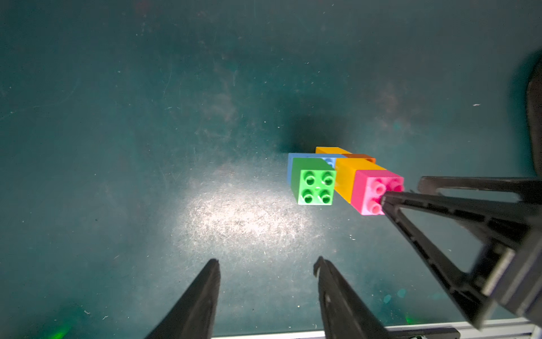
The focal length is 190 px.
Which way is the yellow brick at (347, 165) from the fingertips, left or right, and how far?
0.075 metres to the right
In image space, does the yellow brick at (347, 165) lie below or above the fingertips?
above
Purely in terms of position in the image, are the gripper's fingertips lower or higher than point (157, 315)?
higher
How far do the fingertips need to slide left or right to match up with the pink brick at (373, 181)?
0.086 metres to the right
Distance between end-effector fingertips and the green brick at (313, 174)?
0.092 metres
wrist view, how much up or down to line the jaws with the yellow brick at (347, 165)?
0.006 metres up
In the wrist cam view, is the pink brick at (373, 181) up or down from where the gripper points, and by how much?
0.007 metres up
